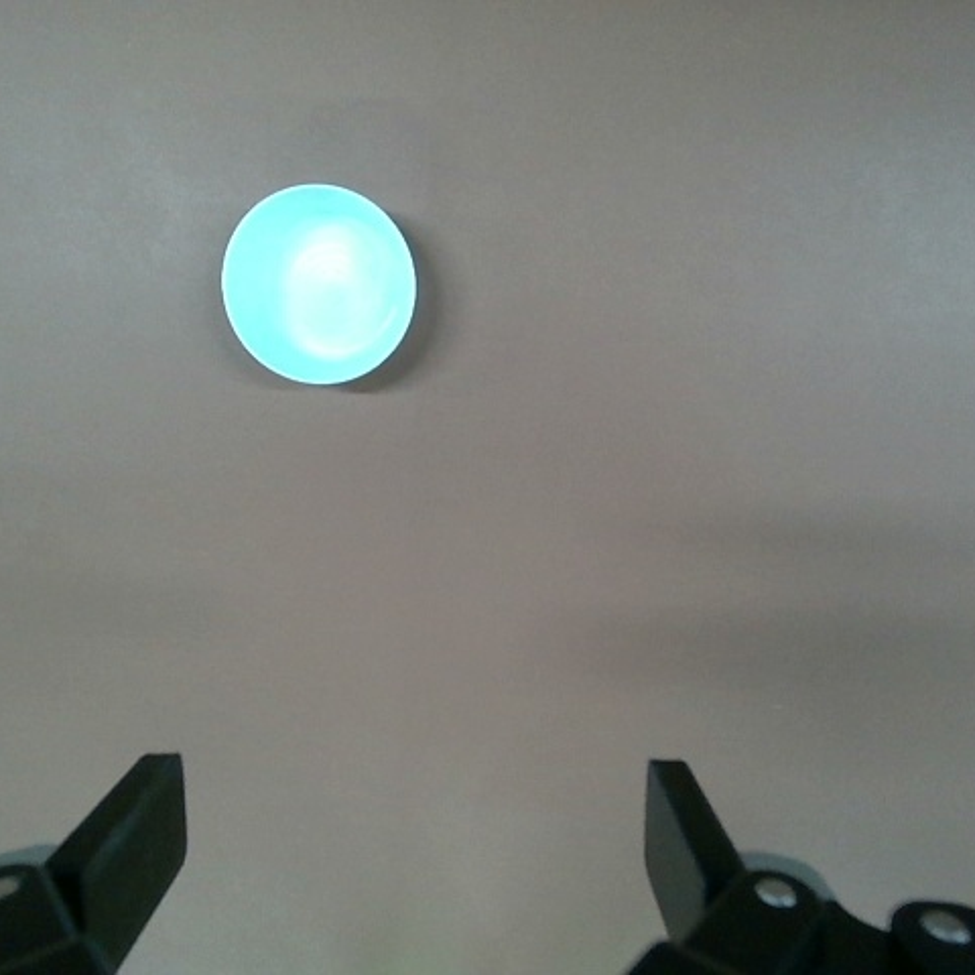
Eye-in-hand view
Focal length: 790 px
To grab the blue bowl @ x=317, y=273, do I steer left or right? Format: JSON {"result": "left"}
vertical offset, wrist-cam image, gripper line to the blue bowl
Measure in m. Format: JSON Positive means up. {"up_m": 0.159}
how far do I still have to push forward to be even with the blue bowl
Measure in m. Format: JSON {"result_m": 0.364}
